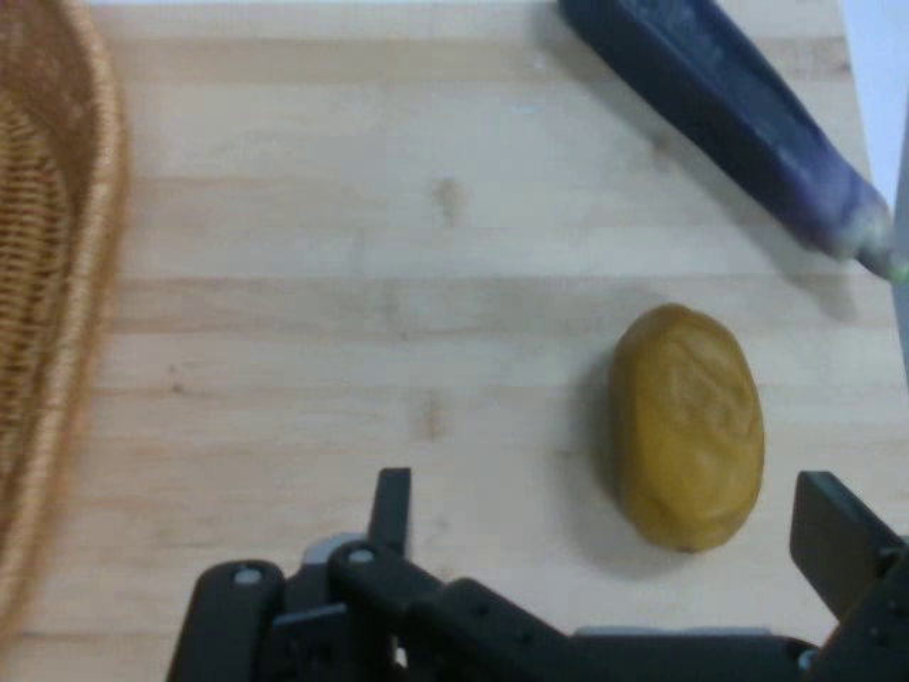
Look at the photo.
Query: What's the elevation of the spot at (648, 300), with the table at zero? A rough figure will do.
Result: It's 0 inches up.
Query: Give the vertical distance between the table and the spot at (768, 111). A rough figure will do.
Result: It's 1 inch up.
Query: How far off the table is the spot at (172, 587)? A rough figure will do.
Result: It's 0 inches up.
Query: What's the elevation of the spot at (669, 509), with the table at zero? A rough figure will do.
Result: Its height is 2 inches.
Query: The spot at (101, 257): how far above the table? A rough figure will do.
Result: It's 3 inches up.
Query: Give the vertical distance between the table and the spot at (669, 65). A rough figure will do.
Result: It's 1 inch up.
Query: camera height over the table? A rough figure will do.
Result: The camera is at 13 inches.
